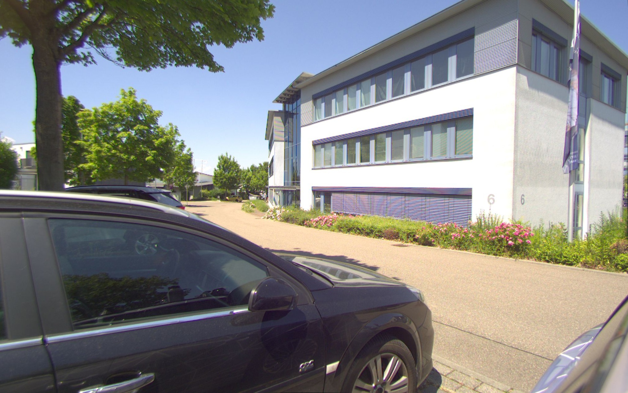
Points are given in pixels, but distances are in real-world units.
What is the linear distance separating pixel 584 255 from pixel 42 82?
11048 millimetres

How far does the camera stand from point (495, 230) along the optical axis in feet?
30.3

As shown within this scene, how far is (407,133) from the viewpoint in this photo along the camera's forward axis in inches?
650

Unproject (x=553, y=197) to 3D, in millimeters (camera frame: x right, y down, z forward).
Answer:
(10375, 215, 13827)

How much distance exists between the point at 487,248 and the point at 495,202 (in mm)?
4069

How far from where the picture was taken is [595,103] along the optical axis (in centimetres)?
1619

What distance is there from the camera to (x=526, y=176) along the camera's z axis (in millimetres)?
12508

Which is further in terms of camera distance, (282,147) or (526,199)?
(282,147)

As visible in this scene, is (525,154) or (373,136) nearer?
(525,154)

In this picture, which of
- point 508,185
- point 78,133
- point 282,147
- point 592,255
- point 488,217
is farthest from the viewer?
point 282,147

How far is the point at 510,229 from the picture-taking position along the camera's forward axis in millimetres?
8794

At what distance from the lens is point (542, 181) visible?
13215 mm

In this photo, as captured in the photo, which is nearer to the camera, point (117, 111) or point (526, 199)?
point (526, 199)

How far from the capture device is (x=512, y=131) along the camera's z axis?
12159 mm

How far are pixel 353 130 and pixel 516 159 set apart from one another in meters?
9.59

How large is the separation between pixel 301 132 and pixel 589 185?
57.4 feet

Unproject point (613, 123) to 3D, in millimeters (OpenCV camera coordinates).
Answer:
(16498, -3612, 17666)

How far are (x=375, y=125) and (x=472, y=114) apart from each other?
5.59m

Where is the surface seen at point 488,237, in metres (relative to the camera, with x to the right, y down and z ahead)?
(5.14, 1.25, 9.35)

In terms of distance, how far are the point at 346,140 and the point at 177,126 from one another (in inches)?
1059

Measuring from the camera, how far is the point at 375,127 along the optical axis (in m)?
18.1

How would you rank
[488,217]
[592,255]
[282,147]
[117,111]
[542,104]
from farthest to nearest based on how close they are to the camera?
[282,147]
[117,111]
[542,104]
[488,217]
[592,255]

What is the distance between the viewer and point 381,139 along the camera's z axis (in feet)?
59.4
